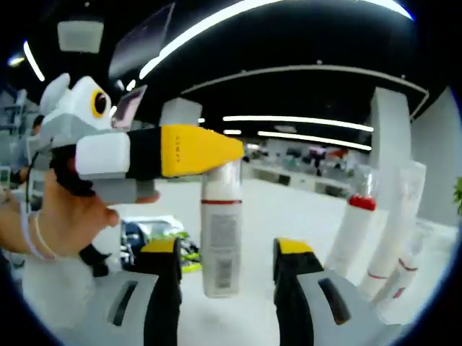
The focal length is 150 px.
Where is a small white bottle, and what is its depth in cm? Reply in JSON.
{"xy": [221, 183], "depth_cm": 9.3}
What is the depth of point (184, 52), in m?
2.444
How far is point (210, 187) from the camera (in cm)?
9.3
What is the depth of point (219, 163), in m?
0.086
